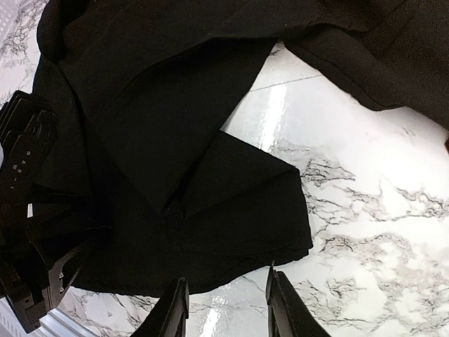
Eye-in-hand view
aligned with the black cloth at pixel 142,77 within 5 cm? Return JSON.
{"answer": false}
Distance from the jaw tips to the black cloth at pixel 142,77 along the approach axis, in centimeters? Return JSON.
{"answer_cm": 12.9}
